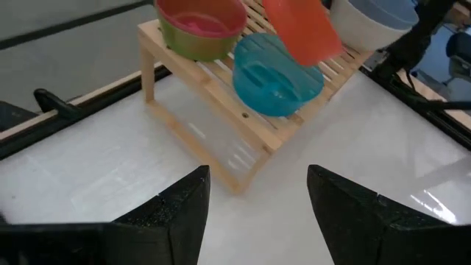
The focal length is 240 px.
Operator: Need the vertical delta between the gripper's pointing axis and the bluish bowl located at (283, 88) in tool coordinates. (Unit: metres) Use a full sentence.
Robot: In end-effector coordinates, the vertical delta from the gripper's pointing axis to the bluish bowl located at (283, 88) is 0.010 metres up.
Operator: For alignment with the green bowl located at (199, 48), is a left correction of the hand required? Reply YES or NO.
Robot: YES.
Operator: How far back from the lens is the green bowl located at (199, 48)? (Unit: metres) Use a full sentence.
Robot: The range from the camera to the green bowl located at (199, 48) is 0.299 metres.
